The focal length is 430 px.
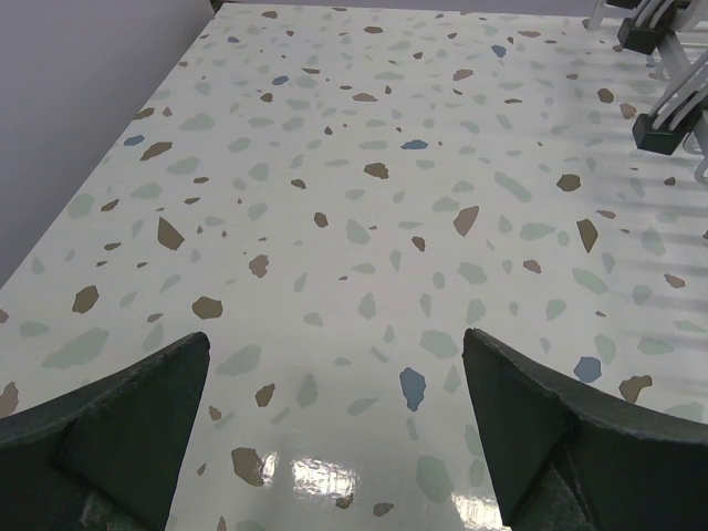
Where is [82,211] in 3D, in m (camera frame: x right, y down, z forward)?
(-0.193, -0.040, 0.296)

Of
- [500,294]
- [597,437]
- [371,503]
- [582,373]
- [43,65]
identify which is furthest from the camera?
[43,65]

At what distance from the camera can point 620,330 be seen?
0.23 meters

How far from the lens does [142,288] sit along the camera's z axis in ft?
0.84

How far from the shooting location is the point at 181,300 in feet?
0.82

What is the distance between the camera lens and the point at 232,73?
1.271ft

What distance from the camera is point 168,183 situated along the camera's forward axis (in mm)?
308

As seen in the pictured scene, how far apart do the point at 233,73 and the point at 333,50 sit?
0.311ft

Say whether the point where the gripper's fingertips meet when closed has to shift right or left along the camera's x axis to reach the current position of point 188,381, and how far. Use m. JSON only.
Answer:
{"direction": "left", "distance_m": 0.044}

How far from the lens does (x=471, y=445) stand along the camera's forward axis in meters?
0.20

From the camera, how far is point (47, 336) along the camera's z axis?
0.787 ft

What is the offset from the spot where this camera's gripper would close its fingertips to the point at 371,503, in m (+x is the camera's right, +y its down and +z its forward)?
(0.013, 0.077, 0.037)

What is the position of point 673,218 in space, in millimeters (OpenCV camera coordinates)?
(197, -32, 269)

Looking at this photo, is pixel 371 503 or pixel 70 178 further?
pixel 70 178

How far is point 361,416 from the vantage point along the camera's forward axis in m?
0.21

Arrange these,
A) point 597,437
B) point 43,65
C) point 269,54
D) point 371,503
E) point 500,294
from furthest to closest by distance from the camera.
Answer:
point 269,54 → point 43,65 → point 500,294 → point 371,503 → point 597,437

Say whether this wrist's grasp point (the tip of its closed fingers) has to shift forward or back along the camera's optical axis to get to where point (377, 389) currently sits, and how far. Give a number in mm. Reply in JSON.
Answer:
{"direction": "forward", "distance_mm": 66}

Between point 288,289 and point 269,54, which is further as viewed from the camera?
point 269,54

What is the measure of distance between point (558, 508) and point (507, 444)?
0.03 metres

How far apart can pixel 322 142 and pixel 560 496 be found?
289mm

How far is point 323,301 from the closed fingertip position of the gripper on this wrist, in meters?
0.10

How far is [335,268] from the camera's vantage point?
0.26 meters

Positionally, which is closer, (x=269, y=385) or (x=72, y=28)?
(x=269, y=385)

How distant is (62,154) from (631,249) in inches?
15.93

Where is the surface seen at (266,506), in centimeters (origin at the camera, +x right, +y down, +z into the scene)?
(-4.1, 10.3, 18.6)

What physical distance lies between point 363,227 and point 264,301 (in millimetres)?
78

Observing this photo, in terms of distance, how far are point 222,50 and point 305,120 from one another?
0.482 ft
